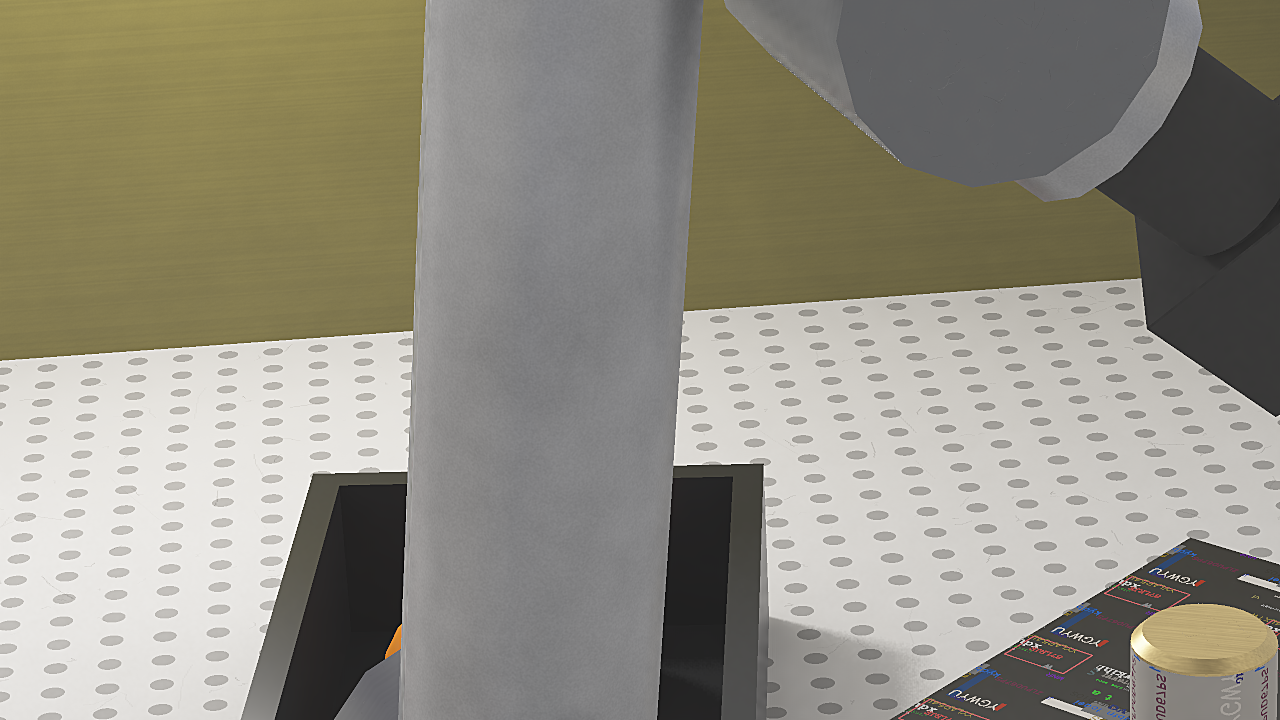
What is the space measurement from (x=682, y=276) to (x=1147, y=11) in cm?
14.8

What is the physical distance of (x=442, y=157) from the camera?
1055 millimetres

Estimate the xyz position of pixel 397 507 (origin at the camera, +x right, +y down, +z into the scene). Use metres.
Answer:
(-0.107, 0.065, 1.703)

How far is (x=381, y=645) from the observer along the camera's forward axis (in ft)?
5.624

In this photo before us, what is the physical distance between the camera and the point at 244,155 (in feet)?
6.637

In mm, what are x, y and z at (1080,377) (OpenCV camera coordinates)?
(225, 9, 1969)

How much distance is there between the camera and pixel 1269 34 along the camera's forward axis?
6.713 ft

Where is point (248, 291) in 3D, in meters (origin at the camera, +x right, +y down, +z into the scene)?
(-0.208, -0.036, 2.052)

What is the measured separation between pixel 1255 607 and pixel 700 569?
0.797 feet

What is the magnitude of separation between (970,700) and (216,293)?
1.991ft

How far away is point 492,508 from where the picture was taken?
3.528ft

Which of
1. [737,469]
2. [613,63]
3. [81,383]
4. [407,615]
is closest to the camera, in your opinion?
[613,63]

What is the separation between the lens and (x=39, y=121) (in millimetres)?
2006

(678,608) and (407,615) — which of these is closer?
(407,615)

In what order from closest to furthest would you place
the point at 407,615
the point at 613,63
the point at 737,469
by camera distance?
the point at 613,63
the point at 407,615
the point at 737,469

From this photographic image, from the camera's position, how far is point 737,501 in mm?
1666

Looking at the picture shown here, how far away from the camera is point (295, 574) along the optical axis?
1.618 metres

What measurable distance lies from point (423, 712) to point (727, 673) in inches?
16.40

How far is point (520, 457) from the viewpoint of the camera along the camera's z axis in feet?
3.506

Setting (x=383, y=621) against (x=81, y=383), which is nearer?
(x=383, y=621)

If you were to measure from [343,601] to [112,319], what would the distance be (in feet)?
1.307

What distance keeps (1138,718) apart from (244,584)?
1.731ft
